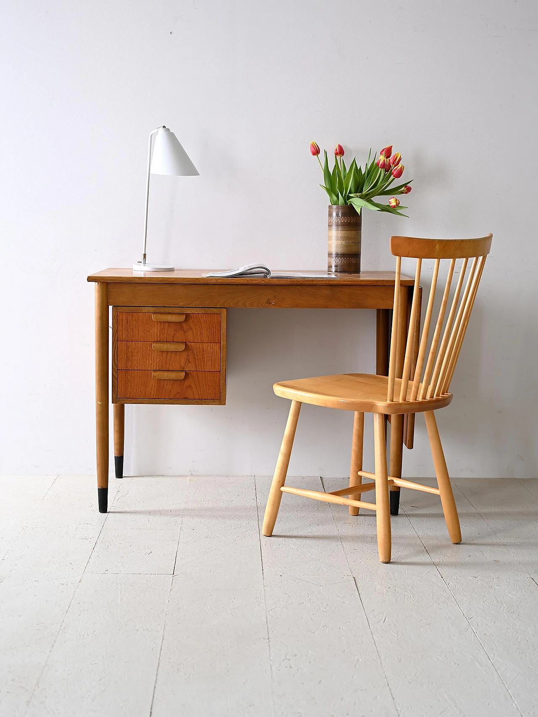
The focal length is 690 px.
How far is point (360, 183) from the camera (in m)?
2.396
